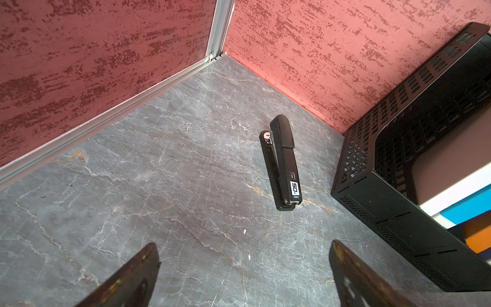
Relative to the gripper, the black stapler is on the right.
The remaining forward travel before the fingers are even with the black stapler is 17.4 cm.
